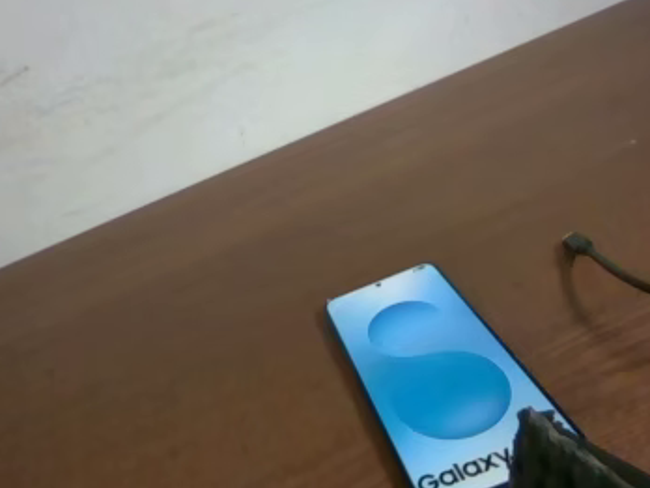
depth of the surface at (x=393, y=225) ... 46.0 cm.
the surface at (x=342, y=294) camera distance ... 40.6 cm.
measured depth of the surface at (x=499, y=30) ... 68.3 cm.
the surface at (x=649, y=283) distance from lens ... 34.6 cm.
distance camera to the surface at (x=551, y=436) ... 9.3 cm.
